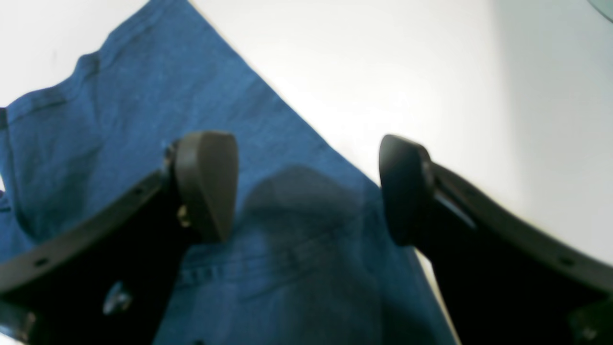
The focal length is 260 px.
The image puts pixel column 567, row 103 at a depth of 5 in.
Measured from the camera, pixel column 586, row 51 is 5 in away.
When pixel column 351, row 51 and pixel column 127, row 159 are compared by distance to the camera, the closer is pixel column 127, row 159.
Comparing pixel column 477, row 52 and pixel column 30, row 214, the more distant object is pixel column 477, row 52.
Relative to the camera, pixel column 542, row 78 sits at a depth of 5 in.
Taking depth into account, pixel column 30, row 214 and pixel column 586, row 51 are 11 in apart.
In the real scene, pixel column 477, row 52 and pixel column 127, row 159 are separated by 7 in, point to point.
